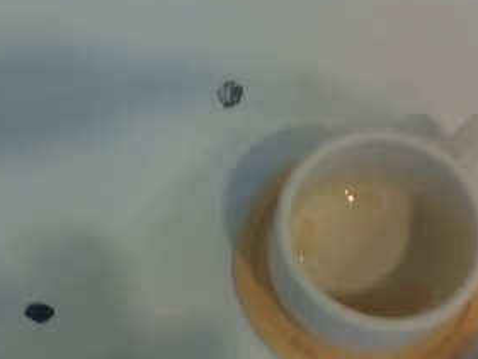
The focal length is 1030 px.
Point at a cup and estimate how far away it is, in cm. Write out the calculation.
Location: (378, 247)
Opposite edges: (381, 131), (381, 351)
Apparent size = 351 - 131 = 220 px
Physical size: about 5.8 cm
Distance = focal length * physical size / apparent size = 1030 * 5.8 / 220 = 27.2 cm
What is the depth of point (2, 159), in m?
0.322
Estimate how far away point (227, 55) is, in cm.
32.8
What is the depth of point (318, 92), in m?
0.322
